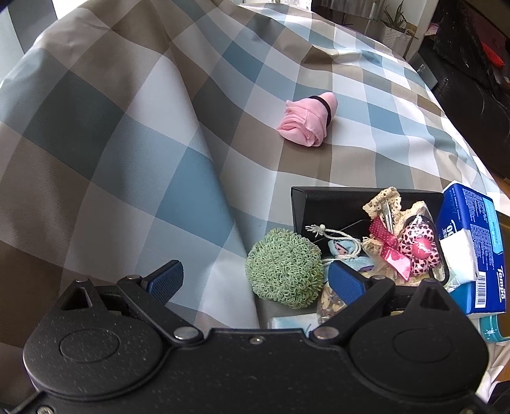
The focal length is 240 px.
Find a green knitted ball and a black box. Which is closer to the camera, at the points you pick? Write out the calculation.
Green knitted ball: at (283, 267), depth: about 16.3 cm
Black box: at (331, 203), depth: about 19.4 cm
Comparison: 16.3 < 19.4
Closer to the camera: green knitted ball
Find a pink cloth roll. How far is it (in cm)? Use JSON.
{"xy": [307, 119], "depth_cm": 25.3}
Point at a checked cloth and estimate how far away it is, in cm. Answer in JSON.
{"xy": [133, 133], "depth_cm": 16.1}
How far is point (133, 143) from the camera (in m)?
0.16
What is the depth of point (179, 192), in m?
0.18
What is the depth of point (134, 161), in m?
0.16
